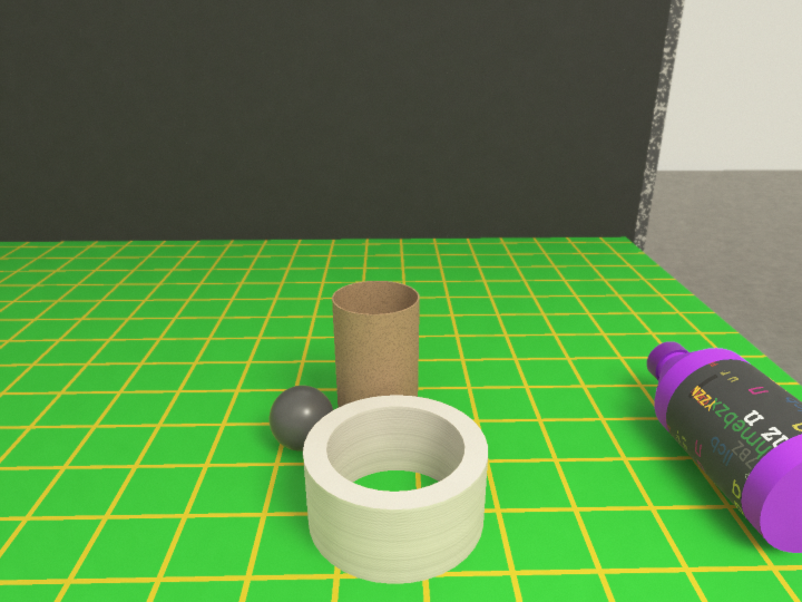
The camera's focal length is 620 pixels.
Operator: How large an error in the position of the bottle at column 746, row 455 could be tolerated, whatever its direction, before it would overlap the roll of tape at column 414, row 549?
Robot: ~12.9 centimetres.
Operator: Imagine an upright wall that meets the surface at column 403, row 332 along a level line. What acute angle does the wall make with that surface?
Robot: ~0°.
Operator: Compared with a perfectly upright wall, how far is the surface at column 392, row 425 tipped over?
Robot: ~0°.
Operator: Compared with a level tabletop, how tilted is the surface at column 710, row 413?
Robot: ~58°.
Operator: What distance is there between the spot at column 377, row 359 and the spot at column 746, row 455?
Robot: ~21.1 centimetres.
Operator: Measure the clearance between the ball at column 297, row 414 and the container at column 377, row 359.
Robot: ~0.5 centimetres.
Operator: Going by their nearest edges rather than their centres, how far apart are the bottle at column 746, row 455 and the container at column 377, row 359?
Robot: ~15.8 centimetres.
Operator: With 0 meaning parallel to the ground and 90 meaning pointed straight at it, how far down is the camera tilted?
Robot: ~23°.
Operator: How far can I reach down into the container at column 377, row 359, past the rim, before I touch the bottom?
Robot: ~9.7 centimetres.
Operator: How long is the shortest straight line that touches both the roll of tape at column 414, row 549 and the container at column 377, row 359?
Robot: ~0.7 centimetres.
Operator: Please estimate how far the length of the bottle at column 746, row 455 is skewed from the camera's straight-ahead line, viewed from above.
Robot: ~8°.
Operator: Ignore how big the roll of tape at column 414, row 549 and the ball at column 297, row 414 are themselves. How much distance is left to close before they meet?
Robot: ~1.9 centimetres.
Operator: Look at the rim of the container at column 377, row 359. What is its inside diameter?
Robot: ~5.4 centimetres.
